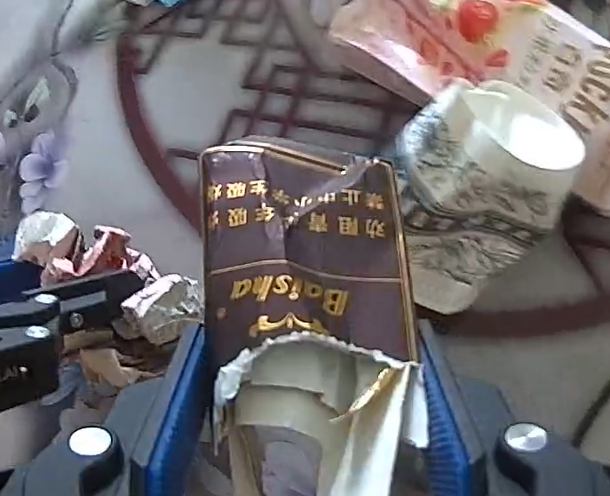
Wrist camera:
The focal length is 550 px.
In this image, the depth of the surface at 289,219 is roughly 5 inches.
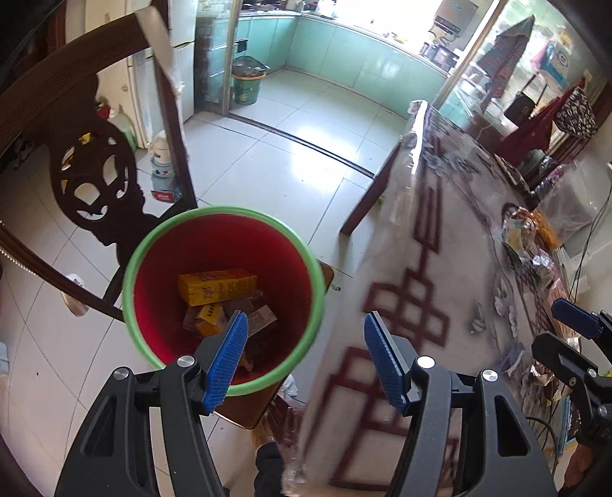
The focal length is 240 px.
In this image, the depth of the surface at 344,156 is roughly 57 inches.
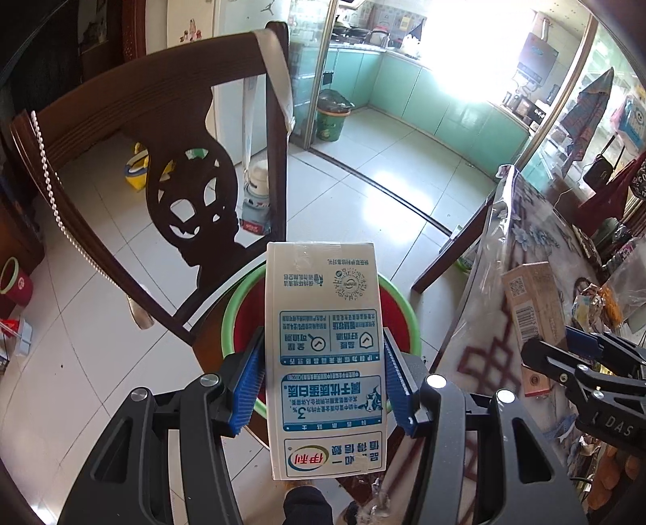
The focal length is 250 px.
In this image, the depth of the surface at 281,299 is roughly 4 inches.
